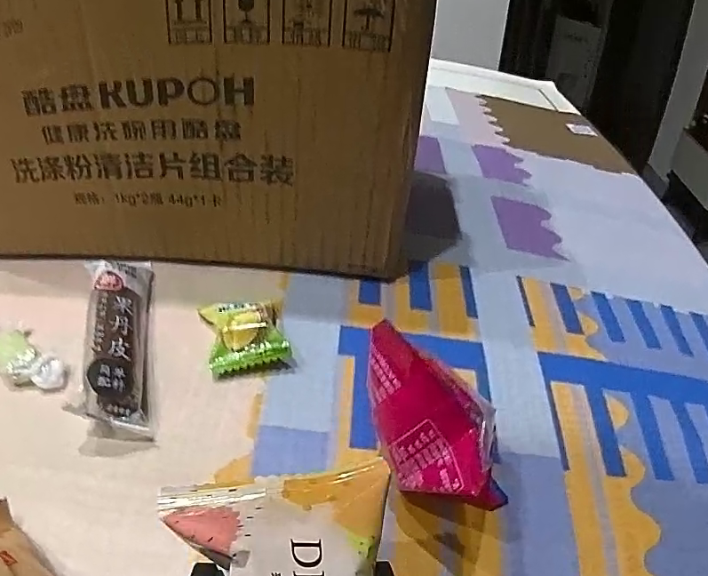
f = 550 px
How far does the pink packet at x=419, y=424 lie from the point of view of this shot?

It's about 14.6 cm away.

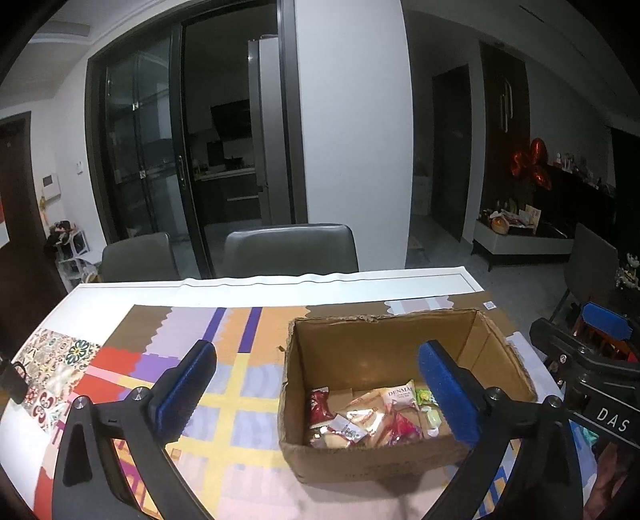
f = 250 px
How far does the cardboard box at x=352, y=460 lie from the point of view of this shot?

It's about 14.7 cm away.

